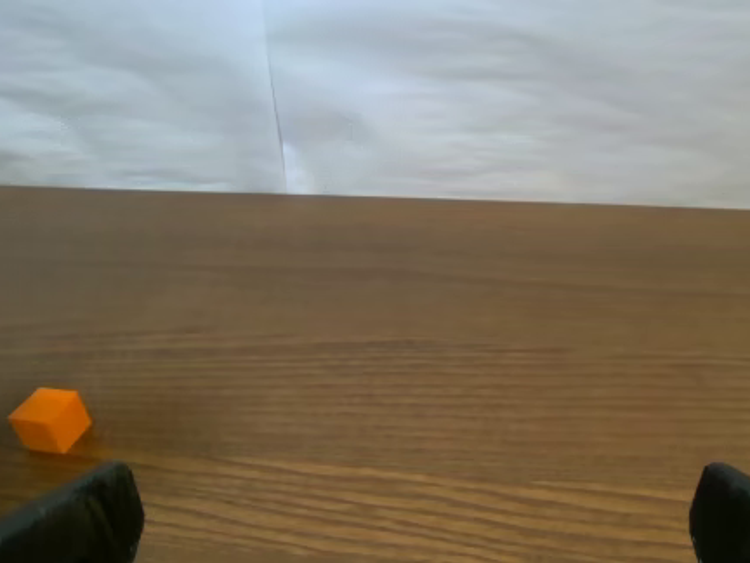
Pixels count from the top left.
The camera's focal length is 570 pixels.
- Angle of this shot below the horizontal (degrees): 31
